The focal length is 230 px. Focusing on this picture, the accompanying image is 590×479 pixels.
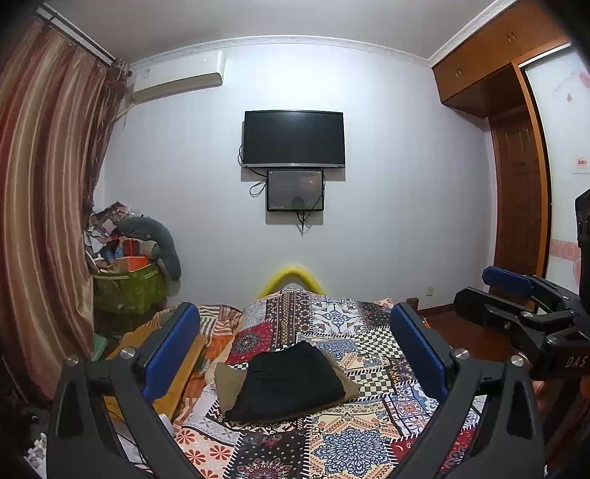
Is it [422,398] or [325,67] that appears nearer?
[422,398]

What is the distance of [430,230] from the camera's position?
67.95 inches

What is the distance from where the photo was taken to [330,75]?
4.991ft

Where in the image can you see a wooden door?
(519, 200)

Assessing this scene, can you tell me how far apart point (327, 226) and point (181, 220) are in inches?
43.38

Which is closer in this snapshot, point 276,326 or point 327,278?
point 276,326

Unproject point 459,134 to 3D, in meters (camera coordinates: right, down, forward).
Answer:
(1.587, -1.012, 1.640)

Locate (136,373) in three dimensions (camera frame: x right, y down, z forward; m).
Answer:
(-0.062, 0.052, 0.062)

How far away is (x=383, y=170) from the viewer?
1642mm

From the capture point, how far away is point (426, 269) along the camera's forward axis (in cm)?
177.5

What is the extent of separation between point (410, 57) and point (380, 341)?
2.440 metres

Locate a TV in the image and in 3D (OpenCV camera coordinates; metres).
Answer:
[294,138], at (-0.004, -0.712, 1.515)

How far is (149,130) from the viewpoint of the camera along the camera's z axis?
1487mm

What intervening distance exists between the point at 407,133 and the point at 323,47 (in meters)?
1.049

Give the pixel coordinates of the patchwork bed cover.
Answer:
(343,439)

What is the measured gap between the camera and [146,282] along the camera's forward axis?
132.2 cm

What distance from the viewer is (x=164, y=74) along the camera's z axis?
1.304 meters

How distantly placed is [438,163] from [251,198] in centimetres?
161.2

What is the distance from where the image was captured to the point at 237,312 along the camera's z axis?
1078mm
